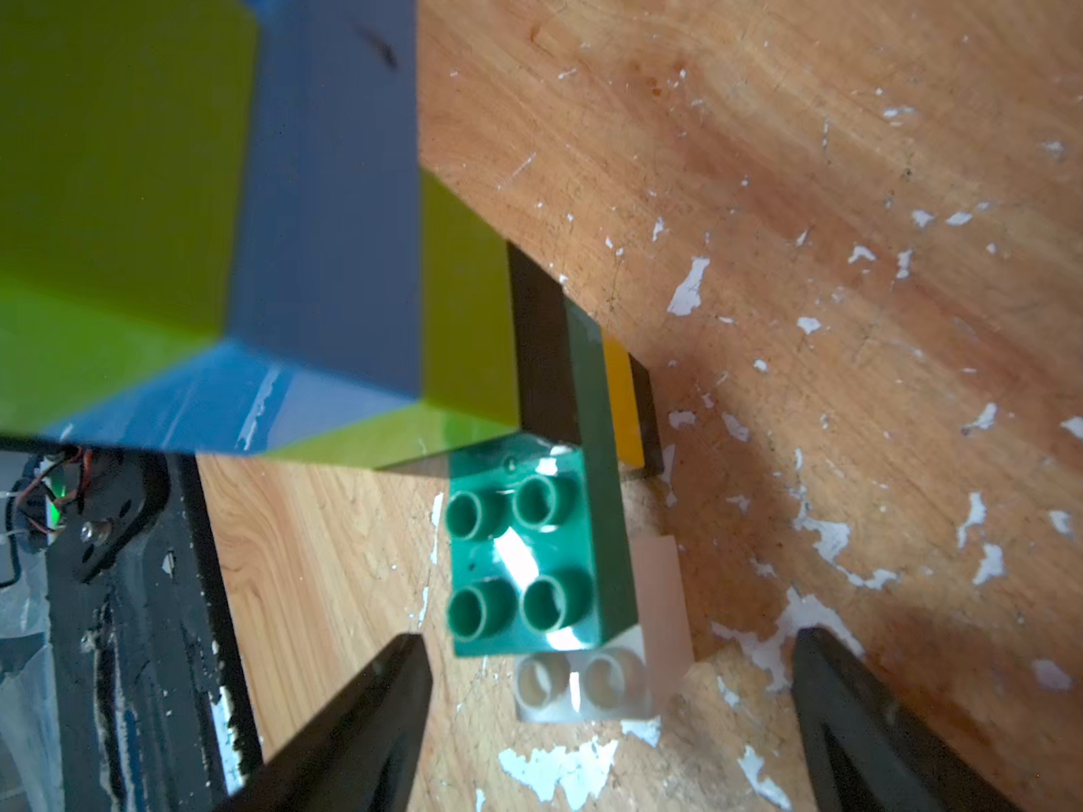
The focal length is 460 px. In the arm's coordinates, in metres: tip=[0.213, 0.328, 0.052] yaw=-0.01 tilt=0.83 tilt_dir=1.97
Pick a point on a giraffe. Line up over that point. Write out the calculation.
Giraffe: at (530, 556)
Where the gripper would land: (611, 655)
Error right in the image ≈ -0.006 m
Error up in the image ≈ 0.019 m
Image right, in the arm's axes = (cos(yaw), sin(yaw)) = (cos(-0.01), sin(-0.01)) = (1.000, -0.010)
Image up, in the arm's axes = (-sin(yaw), cos(yaw)) = (0.010, 1.000)
Move = error right × image right + error up × image up = -0.006 × (1.000, -0.010) + 0.019 × (0.010, 1.000) = (-0.006, 0.019) m
Target = tip + move = (0.213, 0.328) + (-0.006, 0.019) = (0.207, 0.347) m
Length of the move = √((-0.006)² + 0.019²) = 0.01992 m
Lined up already (within 0.02 m)? 0.01992 < 0.02, so yes
